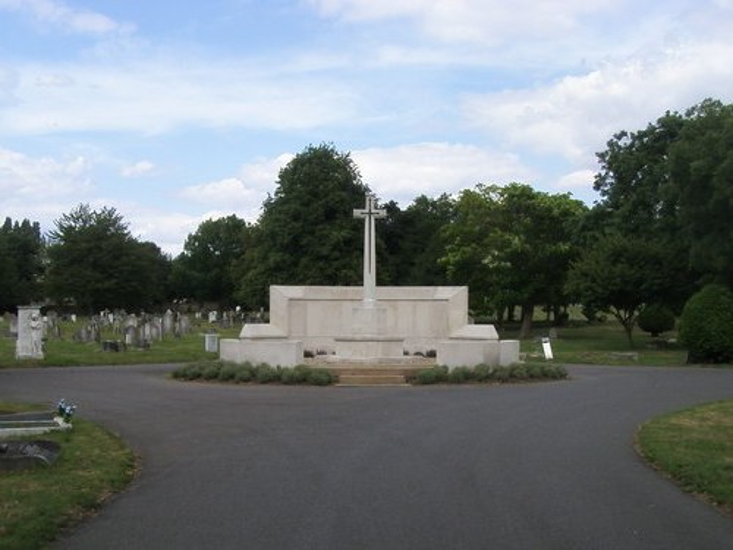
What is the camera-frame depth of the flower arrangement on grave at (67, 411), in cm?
1326.6
